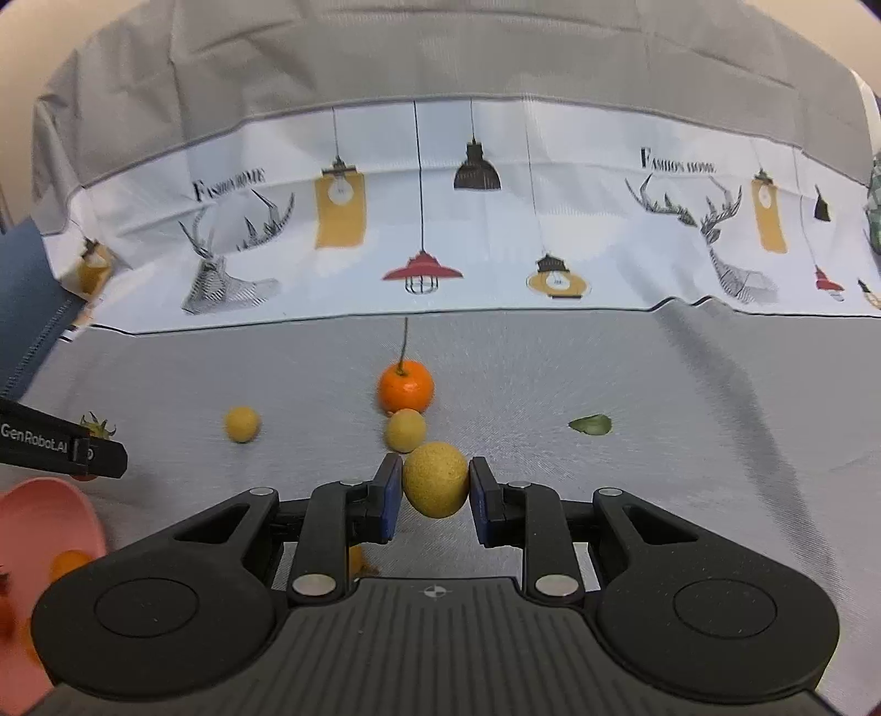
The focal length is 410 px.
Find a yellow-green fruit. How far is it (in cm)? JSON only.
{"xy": [435, 468], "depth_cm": 12.9}
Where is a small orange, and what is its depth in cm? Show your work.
Position in the image: (405, 384)
Endpoints: (377, 387), (433, 385)
Size in the image = sqrt((433 - 377)^2 + (387 - 385)^2) = 56 px
Physical size ≈ 3.8 cm
Distance = focal length * physical size / size in the image = 410 * 3.8 / 56 = 27.8 cm
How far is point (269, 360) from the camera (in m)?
0.334
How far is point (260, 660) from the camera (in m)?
0.039
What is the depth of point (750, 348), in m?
0.302
